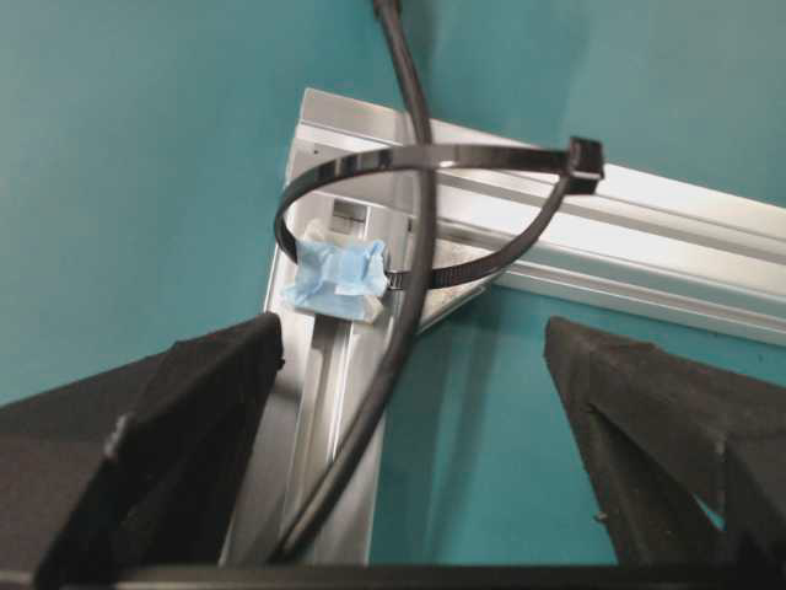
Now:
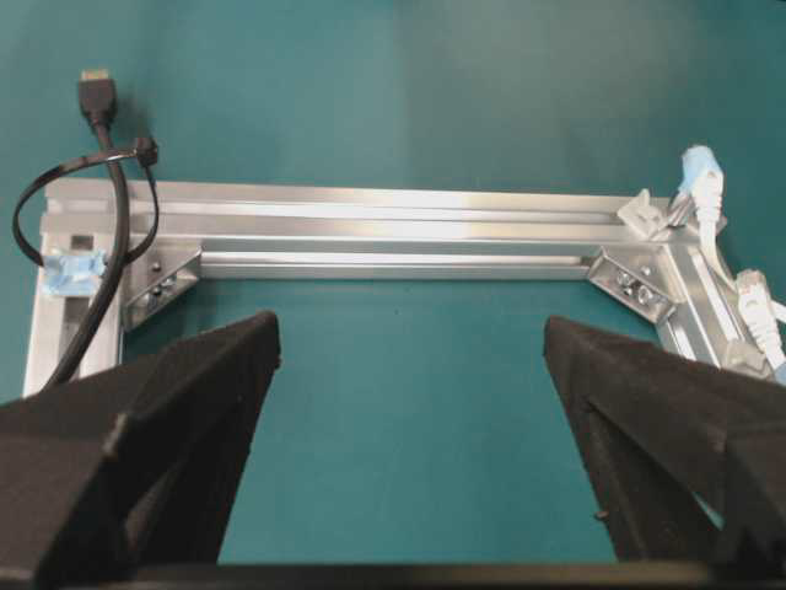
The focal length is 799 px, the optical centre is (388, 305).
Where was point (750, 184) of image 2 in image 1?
out of view
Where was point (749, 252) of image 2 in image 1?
out of view
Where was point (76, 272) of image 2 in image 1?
[342, 278]
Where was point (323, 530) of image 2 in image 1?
out of view
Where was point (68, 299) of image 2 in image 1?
[319, 317]
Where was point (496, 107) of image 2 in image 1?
out of view
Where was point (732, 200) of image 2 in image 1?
out of view
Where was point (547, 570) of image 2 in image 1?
on the gripper
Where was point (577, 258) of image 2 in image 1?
out of view
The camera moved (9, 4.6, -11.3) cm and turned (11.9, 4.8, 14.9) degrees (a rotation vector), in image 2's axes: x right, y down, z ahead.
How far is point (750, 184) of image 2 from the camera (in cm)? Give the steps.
Same point in image 1: out of view, so can't triangulate
Depth by eye: about 46.0 cm
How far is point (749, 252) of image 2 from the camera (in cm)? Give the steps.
Same point in image 1: out of view, so can't triangulate
Depth by eye: about 42.3 cm
